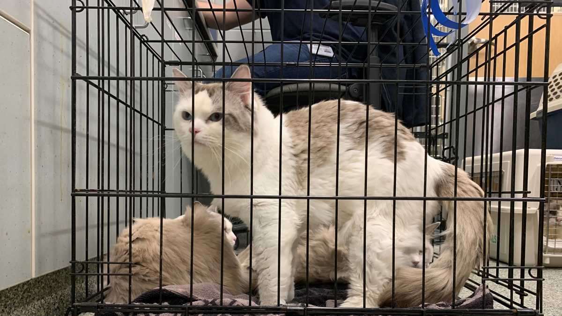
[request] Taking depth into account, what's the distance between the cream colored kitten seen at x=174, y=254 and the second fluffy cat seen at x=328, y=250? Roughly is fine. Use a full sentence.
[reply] A straight line from the cream colored kitten seen at x=174, y=254 to the second fluffy cat seen at x=328, y=250 would be 323 millimeters long.
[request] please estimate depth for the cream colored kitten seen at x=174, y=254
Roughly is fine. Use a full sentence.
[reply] The estimated depth of the cream colored kitten seen at x=174, y=254 from the camera is 836 millimeters.
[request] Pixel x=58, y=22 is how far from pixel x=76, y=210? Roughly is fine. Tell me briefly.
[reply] Straight-line distance, pixel x=76, y=210 to pixel x=58, y=22: 310 millimeters.
